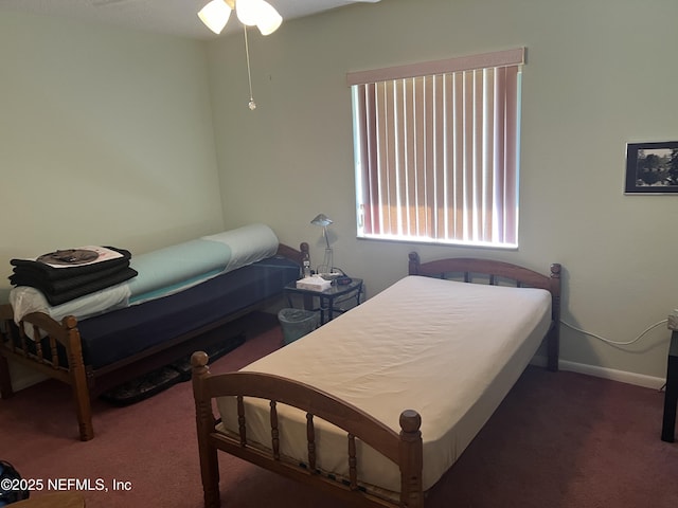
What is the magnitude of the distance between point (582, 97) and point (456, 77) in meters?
0.76

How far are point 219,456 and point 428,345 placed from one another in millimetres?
1165

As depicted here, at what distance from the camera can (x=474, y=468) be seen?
247 cm

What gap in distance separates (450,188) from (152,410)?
91.4 inches

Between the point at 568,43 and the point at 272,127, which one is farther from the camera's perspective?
the point at 272,127

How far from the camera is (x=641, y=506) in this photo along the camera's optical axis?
2182 mm

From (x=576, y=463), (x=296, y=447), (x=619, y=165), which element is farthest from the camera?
(x=619, y=165)

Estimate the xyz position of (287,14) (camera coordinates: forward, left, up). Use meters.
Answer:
(3.72, 0.36, 1.66)

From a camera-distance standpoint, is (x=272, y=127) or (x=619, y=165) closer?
(x=619, y=165)

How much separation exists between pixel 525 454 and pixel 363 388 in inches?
38.9

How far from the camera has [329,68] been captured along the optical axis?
3.88 metres

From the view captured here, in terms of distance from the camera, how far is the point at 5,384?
3.33 meters

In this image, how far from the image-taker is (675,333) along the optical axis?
2.72 metres

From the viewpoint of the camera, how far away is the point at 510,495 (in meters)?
2.28

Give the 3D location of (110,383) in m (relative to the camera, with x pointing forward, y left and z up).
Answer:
(3.16, 1.34, -0.76)

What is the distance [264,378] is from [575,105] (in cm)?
233

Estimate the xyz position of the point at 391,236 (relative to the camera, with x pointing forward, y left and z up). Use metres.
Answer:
(3.93, -0.38, 0.13)

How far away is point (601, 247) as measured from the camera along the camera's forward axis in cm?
313

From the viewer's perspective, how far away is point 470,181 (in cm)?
349

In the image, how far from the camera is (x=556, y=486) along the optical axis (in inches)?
91.5

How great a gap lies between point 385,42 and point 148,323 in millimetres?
2345

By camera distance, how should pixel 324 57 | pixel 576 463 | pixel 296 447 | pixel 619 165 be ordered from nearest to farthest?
1. pixel 296 447
2. pixel 576 463
3. pixel 619 165
4. pixel 324 57
